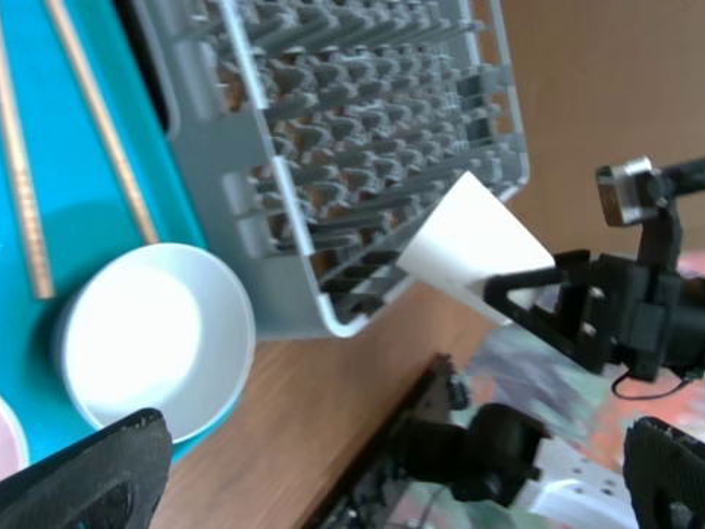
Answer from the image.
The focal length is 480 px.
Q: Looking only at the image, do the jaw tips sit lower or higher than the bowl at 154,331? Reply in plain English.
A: The jaw tips are lower in the image.
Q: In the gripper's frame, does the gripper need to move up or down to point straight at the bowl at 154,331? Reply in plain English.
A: Go down.
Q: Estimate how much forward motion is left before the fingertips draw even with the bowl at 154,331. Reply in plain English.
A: Around 198 millimeters to go.
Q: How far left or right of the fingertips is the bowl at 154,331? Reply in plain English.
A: Estimate: 165 millimeters to the left.
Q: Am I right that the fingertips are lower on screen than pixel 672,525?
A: No.
